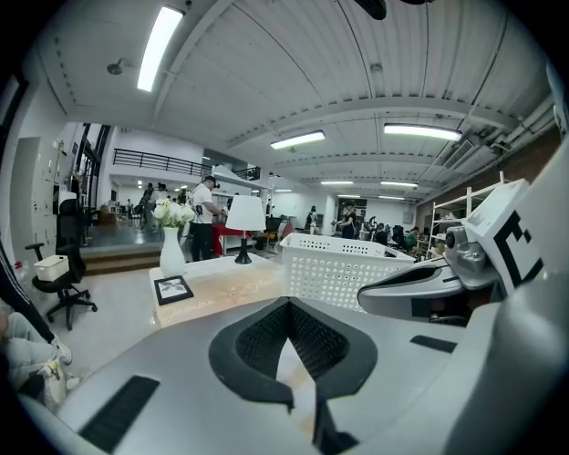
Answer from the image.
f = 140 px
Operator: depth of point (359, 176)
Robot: ~4417 mm
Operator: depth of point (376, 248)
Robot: ~479 mm
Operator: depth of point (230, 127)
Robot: ~2516 mm
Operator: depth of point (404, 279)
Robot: ~139 mm
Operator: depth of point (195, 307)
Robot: ~325 mm
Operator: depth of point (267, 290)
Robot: ~484 mm
